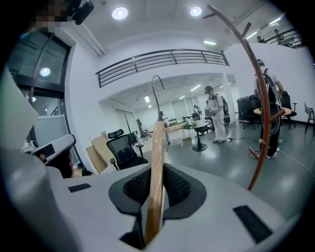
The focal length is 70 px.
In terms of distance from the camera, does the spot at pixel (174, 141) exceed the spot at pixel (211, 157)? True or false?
true
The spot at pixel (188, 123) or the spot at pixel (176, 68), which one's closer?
spot at pixel (188, 123)
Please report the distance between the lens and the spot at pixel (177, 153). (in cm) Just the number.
230
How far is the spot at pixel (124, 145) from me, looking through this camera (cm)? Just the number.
163
